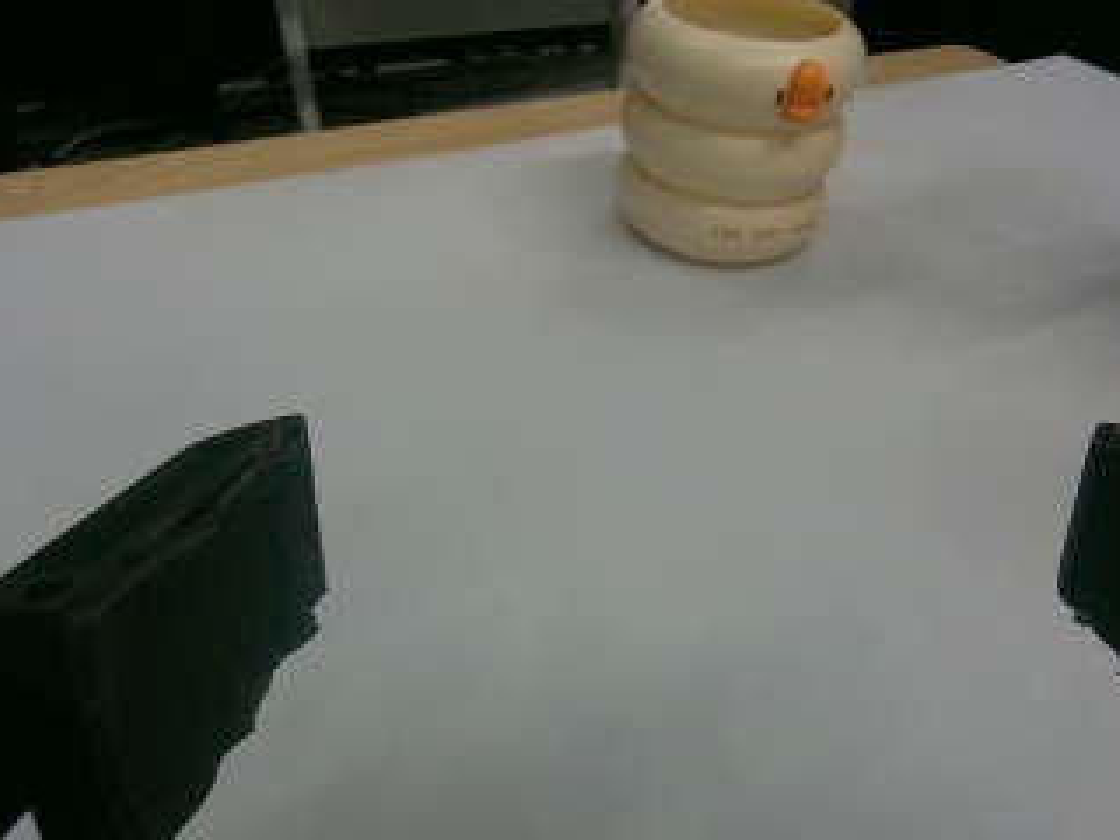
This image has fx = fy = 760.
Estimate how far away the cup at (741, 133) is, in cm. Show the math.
Actual size ~ 9.5 cm
Endpoints: (624, 133), (841, 133)
Size in pixels = 841 - 624 = 217 px
Depth = focal length * actual size / size in pixels = 760 * 9.5 / 217 = 33.3 cm
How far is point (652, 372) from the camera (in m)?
0.298
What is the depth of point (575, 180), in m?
0.410
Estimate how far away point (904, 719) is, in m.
0.203
